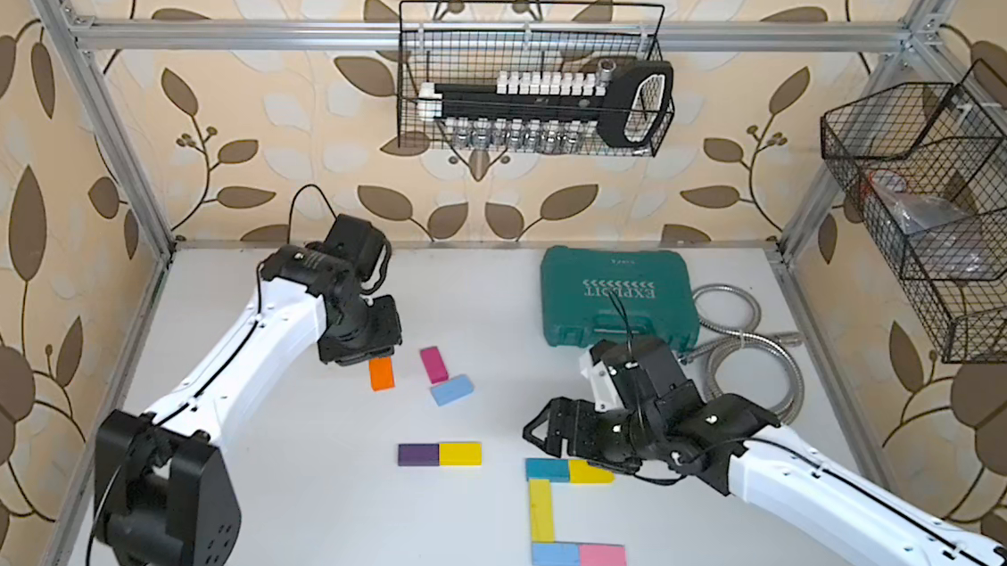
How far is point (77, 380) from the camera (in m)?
1.000
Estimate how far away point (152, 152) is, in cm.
112.2
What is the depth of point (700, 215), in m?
1.208
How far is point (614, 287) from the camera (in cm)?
109.5
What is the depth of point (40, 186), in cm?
91.2
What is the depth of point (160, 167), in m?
1.146
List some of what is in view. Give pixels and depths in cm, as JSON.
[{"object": "long yellow block", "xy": [542, 490], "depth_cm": 91.9}, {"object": "pink block", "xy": [594, 556], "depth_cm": 85.2}, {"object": "teal block", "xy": [534, 470], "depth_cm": 95.4}, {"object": "large yellow block", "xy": [463, 453], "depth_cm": 94.6}, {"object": "black white tool in basket", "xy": [630, 102], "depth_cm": 85.2}, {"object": "coiled metal hose", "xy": [757, 365], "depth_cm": 104.7}]
